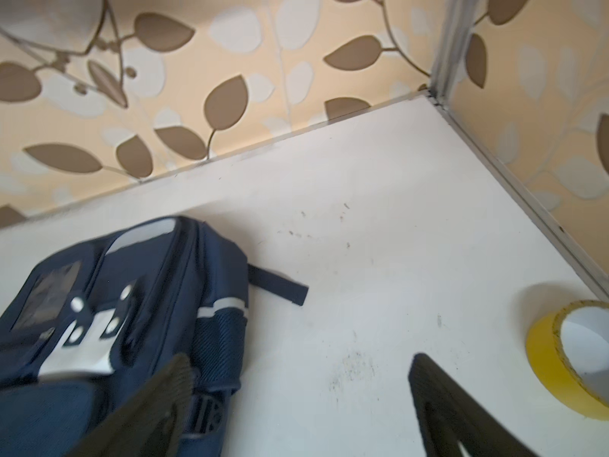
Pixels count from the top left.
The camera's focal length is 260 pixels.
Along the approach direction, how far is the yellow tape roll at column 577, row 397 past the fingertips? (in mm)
approx. 80 millimeters

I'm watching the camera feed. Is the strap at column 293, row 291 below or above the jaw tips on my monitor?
above

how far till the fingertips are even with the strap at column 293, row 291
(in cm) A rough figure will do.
approx. 22 centimeters

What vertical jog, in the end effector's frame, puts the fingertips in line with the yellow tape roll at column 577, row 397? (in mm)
down 142 millimeters

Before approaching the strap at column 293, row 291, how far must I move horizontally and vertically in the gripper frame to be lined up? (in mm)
left 5 millimeters and down 152 millimeters

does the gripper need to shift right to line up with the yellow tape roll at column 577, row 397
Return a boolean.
true

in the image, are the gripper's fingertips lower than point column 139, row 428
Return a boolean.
false

